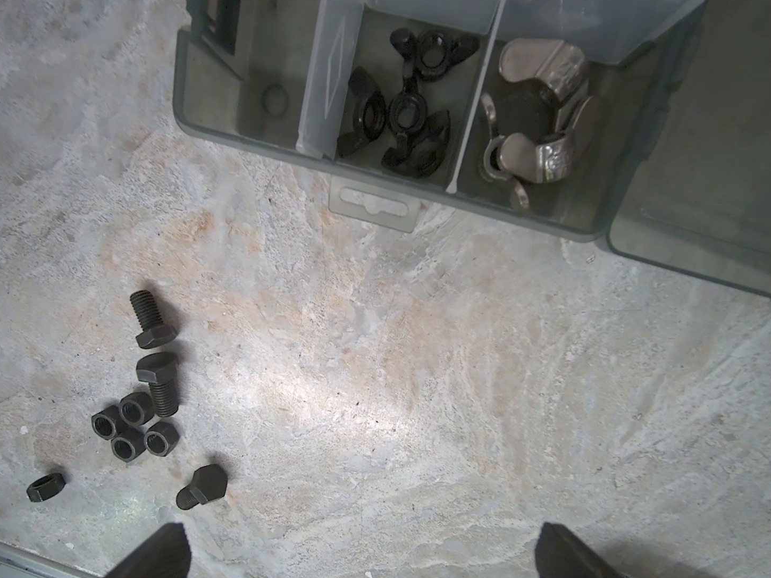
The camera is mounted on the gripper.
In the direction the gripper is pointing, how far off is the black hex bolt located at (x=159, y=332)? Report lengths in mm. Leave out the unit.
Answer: 152
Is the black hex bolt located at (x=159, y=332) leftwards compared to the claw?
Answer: Yep.
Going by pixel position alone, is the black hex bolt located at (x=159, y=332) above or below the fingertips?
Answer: Above.
